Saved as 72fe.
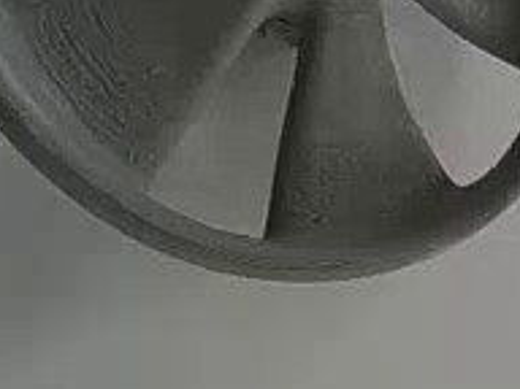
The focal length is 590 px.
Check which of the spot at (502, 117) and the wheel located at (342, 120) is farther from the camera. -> The spot at (502, 117).
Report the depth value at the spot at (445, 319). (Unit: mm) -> 339mm.
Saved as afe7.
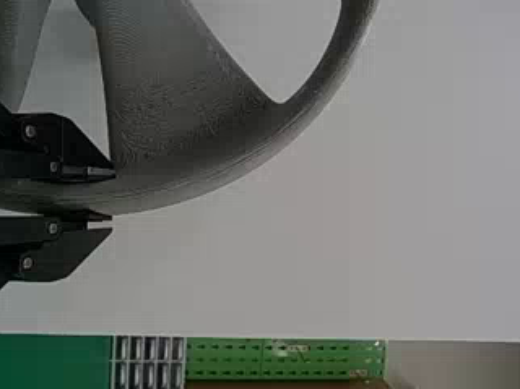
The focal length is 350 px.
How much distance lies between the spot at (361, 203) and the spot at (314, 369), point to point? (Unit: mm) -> 1142mm.
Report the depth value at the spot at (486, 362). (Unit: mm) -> 1524mm.
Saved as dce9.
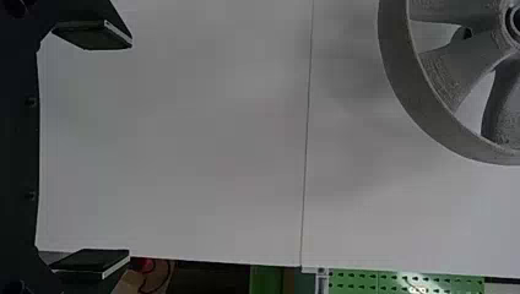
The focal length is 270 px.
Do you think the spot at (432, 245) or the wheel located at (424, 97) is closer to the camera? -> The wheel located at (424, 97).
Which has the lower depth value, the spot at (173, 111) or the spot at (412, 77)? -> The spot at (412, 77).
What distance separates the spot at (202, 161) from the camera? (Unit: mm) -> 366mm.
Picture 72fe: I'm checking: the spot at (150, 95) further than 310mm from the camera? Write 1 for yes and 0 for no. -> 0
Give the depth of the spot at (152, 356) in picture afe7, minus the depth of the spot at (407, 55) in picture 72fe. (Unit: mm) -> 704mm.
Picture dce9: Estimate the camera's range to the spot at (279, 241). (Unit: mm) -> 355mm.
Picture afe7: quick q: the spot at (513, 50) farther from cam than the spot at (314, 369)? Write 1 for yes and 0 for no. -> 0
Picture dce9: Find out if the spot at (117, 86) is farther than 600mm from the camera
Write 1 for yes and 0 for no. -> 0
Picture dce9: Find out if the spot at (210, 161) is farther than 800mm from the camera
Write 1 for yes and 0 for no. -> 0
